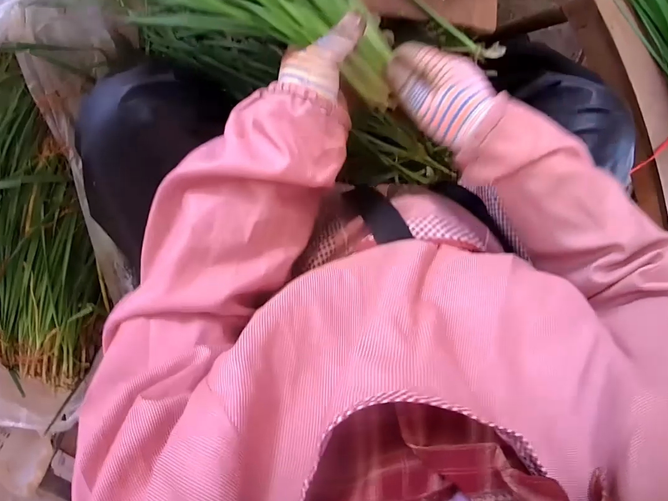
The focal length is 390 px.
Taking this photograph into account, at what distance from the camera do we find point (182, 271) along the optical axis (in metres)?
0.257

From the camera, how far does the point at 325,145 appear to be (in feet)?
0.944

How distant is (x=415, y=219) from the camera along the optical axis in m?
0.332

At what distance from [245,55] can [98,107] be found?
302 millimetres

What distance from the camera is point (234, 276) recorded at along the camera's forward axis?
26.9 cm

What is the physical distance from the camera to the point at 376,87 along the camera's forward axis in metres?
0.319

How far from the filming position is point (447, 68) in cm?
27.3

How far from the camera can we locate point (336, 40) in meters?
0.275

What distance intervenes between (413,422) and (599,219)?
0.204 metres

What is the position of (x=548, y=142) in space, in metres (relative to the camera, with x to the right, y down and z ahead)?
(0.169, -0.082, 0.258)

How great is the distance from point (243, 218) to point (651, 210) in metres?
0.602

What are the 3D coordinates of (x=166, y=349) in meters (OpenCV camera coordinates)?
(-0.115, 0.070, 0.241)

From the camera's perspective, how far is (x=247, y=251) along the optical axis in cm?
28.1

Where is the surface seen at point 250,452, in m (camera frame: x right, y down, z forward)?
(-0.037, 0.091, 0.151)

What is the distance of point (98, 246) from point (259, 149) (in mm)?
341

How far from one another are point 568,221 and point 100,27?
23.69 inches

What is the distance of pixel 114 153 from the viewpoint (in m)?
0.267
